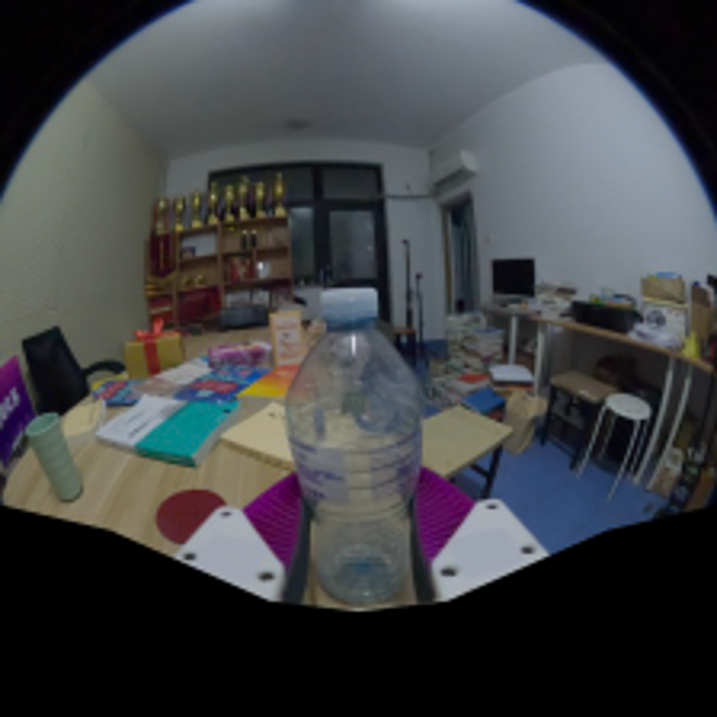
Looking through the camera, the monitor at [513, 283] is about 2.31 m away.
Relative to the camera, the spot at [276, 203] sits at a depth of 2.92 m.
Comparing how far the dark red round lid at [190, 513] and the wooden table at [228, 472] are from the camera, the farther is the wooden table.
